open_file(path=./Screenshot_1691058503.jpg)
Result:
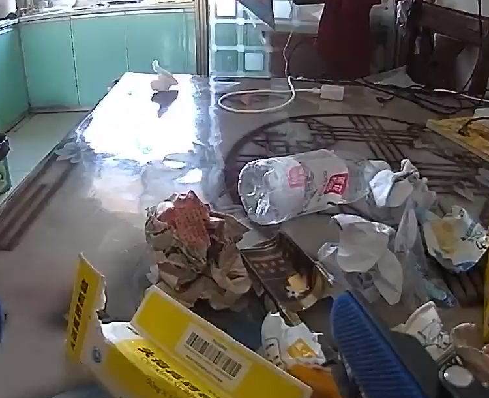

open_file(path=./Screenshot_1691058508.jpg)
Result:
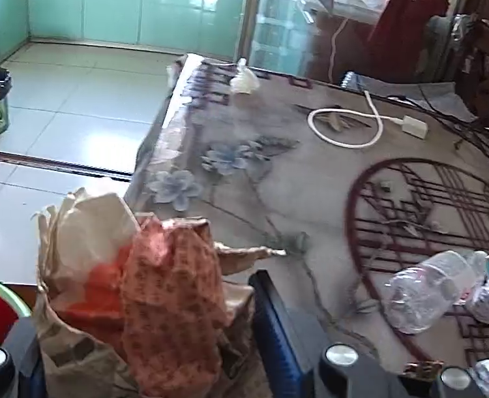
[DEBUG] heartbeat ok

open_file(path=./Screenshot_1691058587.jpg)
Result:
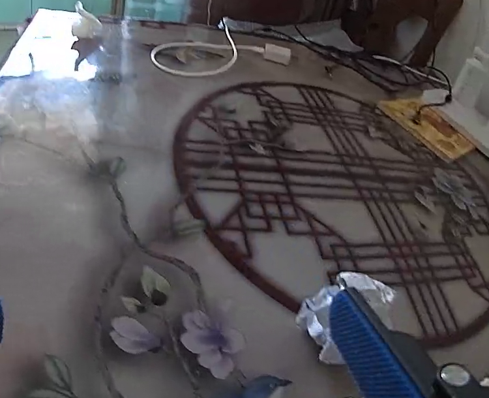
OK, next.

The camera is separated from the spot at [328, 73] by 66.3 cm.
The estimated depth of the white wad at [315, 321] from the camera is 26.9 cm.
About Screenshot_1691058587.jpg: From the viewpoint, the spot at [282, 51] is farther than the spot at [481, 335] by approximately 31.8 cm.
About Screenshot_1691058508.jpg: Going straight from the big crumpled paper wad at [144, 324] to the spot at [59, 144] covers 176.8 cm.
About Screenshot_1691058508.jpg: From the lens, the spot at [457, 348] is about 34.5 cm away.
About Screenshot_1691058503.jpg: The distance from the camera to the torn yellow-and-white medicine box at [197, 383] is 19.6 cm.
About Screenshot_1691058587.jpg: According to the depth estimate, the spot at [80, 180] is 33.4 cm from the camera.
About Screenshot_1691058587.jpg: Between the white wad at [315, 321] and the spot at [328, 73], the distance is 50.3 cm.
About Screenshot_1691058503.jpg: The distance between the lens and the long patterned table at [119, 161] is 47.1 cm.
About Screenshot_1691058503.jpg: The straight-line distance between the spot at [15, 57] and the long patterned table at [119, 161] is 261.3 cm.
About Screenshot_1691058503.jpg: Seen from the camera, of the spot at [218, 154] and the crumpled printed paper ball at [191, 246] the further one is the spot at [218, 154].
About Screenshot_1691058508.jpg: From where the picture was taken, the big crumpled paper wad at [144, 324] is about 8.2 cm away.
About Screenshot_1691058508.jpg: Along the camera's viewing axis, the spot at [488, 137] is 76.7 cm out.
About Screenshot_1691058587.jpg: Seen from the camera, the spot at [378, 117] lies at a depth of 58.7 cm.
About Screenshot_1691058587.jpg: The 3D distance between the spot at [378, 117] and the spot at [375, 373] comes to 55.4 cm.
